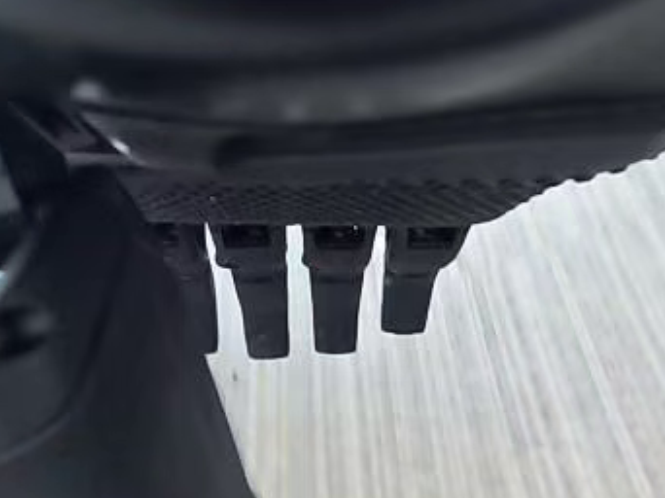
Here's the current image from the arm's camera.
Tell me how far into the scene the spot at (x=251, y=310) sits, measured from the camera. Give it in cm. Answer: 15.5 centimeters
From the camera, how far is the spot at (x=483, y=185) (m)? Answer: 0.081 meters
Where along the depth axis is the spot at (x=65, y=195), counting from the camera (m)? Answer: 0.056 meters
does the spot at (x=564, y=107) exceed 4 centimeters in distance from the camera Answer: yes
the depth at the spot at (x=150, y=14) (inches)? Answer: 1.9 inches
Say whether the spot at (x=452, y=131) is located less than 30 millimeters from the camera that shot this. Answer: no
